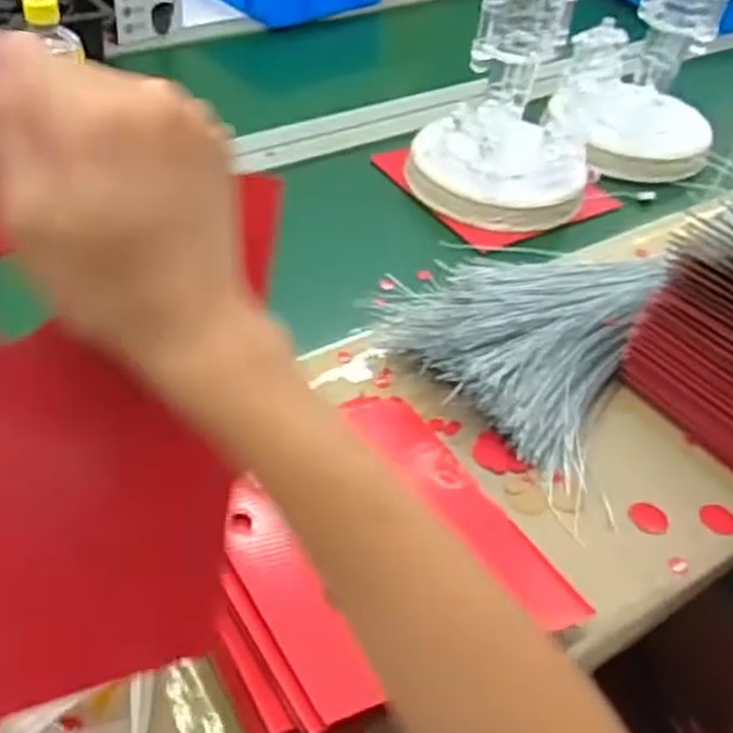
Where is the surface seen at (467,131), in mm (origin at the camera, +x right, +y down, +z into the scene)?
(109, -259, 890)

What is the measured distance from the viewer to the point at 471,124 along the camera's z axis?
88.6 centimetres

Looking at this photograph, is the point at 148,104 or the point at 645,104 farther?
the point at 645,104

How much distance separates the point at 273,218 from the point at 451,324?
36.3 centimetres

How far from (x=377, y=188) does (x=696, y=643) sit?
2.275 feet

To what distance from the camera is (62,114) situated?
0.766ft

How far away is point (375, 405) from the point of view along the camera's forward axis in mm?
673

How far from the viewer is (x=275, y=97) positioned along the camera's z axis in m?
1.398

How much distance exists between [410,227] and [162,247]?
80.4 cm

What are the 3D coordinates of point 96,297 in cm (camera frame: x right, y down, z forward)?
(-8.4, -2.1, 24.1)

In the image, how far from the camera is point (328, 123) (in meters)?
0.987

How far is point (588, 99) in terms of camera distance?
108.8 cm

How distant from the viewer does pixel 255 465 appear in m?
0.271

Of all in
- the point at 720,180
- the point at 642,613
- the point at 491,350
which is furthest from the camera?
the point at 720,180

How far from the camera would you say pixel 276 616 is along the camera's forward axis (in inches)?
17.88

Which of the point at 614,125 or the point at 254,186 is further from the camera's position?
the point at 614,125

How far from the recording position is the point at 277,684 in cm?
42.5

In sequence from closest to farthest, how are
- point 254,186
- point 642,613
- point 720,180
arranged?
1. point 254,186
2. point 642,613
3. point 720,180

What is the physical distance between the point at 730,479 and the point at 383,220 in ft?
1.748

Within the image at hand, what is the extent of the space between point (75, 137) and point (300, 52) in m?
1.239

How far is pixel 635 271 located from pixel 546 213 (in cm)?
15.5

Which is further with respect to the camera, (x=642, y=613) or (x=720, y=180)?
(x=720, y=180)

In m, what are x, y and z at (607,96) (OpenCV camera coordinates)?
(0.312, -0.354, 1.073)
